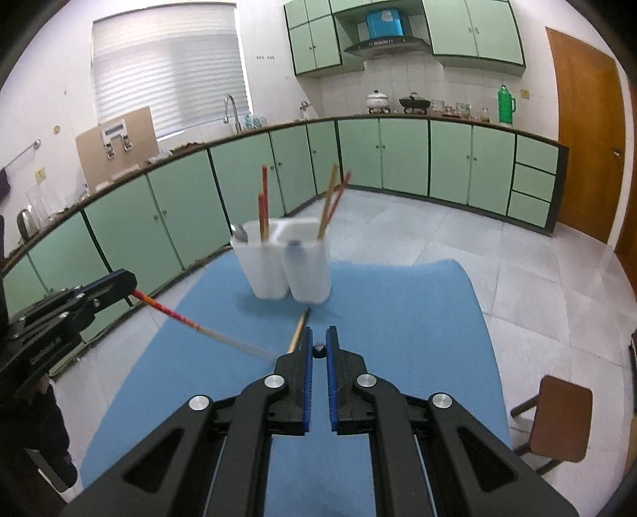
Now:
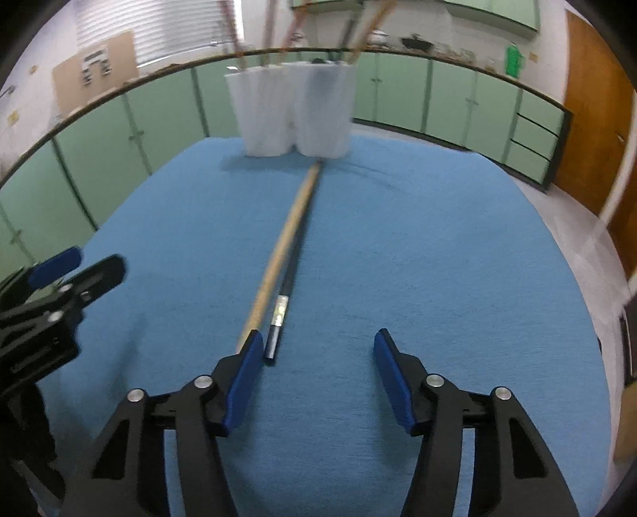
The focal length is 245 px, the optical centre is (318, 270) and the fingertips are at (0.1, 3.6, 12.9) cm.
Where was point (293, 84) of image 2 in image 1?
[282, 257]
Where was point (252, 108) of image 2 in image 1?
[255, 269]
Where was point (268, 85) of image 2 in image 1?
[264, 255]
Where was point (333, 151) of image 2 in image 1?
[317, 298]
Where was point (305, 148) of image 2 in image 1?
[296, 297]
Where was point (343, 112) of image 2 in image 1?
[320, 273]
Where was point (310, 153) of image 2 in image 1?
[300, 300]
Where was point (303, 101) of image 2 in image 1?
[290, 270]
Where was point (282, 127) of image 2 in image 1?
[280, 280]
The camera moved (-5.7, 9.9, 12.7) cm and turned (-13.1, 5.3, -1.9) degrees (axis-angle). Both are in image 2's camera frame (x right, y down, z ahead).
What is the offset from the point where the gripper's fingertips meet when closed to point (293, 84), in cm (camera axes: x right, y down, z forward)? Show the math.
Match in image 1: (282, 257)
Lens distortion: too large to triangulate
Estimated depth: about 20.6 cm
Right of the camera: about -2.7 cm
Down from the camera: about -20.1 cm
Offset = (right, down, depth) - fingertips = (-2.7, -20.1, 20.6) - (0.1, 3.6, 12.9) = (-2.8, -23.7, 7.7) cm
Is that point where the fingertips would close? no
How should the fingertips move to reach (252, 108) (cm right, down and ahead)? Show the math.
Match in image 1: (255, 269)
Lens distortion: too large to triangulate
Estimated depth: about 23.4 cm
Right of the camera: about -7.8 cm
Down from the camera: about -19.1 cm
Offset = (right, down, depth) - fingertips = (-7.8, -19.1, 23.4) - (0.1, 3.6, 12.9) = (-7.9, -22.7, 10.5) cm
Is that point where the fingertips would close? no
